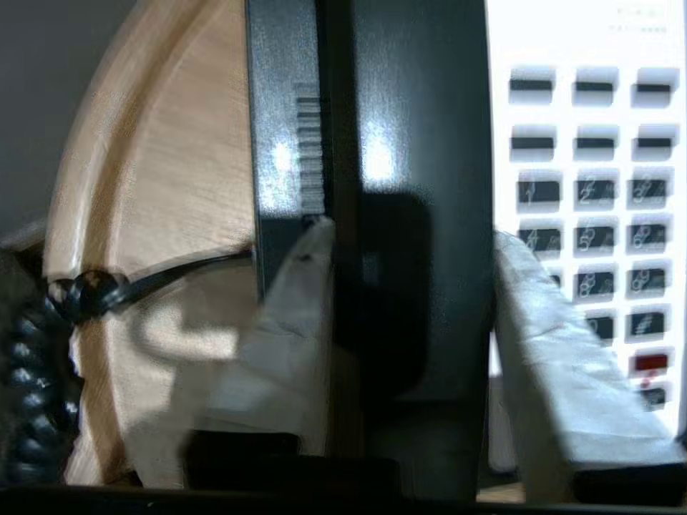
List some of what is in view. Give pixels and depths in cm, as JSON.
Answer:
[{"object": "phone handset", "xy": [416, 144], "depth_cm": 9.5}]

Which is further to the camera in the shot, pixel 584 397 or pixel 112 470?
pixel 112 470

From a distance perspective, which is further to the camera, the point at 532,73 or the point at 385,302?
the point at 532,73

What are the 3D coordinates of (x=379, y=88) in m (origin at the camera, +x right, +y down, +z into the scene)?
(0.008, -0.034, 0.094)

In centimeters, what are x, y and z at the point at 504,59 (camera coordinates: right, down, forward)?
(4.8, -5.9, 13.5)

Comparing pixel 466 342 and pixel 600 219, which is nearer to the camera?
pixel 466 342

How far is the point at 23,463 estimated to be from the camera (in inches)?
5.53

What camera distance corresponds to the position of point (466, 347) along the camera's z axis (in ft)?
0.306

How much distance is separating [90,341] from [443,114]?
12.5 centimetres

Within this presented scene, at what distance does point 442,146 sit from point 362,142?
17 millimetres

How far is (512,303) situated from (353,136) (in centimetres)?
4.5

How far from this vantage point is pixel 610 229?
0.148 m

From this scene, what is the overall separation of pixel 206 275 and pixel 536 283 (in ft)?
0.345

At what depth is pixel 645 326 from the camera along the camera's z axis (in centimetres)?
15.3

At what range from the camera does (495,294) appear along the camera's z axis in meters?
0.094

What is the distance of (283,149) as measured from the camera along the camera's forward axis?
0.355 feet

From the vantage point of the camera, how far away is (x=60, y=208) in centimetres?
14.3

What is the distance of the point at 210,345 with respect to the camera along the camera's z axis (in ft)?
0.511
